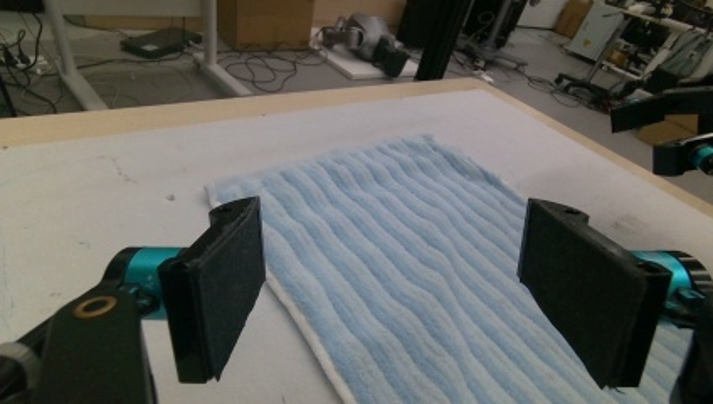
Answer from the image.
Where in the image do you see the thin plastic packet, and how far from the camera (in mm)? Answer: I don't see any thin plastic packet in this image.
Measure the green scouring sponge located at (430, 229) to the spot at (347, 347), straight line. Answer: I can't answer that: there isn't a green scouring sponge in the photo.
